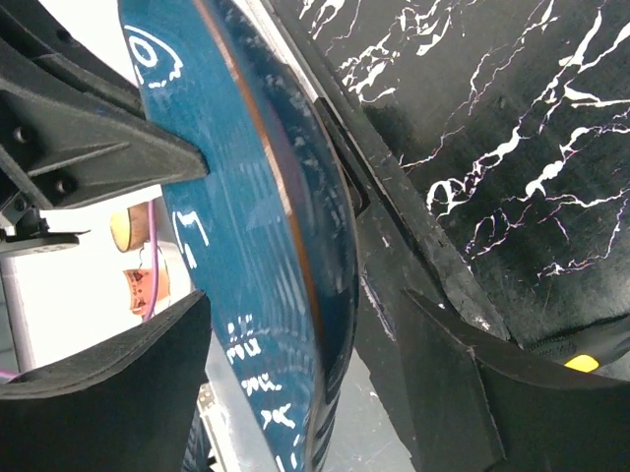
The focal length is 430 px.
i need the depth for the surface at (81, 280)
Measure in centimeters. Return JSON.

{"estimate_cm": 110.3}

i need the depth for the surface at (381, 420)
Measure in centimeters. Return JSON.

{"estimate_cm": 41.4}

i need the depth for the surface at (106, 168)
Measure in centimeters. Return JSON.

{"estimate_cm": 20.0}

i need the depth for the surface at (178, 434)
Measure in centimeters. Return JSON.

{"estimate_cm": 10.9}

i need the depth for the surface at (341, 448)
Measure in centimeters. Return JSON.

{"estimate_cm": 46.7}

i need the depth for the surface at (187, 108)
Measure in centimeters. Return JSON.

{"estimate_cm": 17.7}

